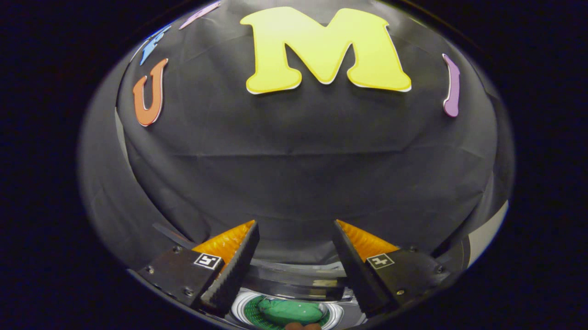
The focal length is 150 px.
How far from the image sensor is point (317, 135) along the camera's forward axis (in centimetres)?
31.7

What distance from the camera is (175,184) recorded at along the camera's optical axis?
505mm

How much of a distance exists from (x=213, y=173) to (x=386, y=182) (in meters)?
0.524

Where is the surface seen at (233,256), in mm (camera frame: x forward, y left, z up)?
(76, 45, -72)

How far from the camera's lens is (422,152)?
11.77 inches

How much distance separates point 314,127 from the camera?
0.306m

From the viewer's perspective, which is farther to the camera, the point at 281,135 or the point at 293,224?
the point at 293,224

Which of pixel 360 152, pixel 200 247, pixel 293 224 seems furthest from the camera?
pixel 293 224

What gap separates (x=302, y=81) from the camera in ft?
0.827

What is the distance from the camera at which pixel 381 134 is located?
295mm

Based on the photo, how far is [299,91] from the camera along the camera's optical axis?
266 mm

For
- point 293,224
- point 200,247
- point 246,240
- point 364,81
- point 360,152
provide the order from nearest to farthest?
point 200,247 < point 246,240 < point 364,81 < point 360,152 < point 293,224

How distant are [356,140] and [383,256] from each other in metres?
0.290

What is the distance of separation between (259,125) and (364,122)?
9.25 inches

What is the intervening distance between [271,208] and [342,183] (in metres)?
0.239

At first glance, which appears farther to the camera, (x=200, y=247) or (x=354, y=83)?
(x=354, y=83)

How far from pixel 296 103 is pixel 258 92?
0.280ft

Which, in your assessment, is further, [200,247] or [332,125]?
[332,125]

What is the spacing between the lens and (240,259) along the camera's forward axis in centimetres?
7.9

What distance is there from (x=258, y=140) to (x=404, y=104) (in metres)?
0.366

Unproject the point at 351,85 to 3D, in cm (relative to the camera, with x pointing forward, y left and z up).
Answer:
(24.3, -10.8, 19.3)

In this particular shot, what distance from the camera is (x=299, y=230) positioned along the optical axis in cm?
48.5

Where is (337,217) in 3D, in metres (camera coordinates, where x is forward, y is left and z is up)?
(0.443, -0.127, -0.191)
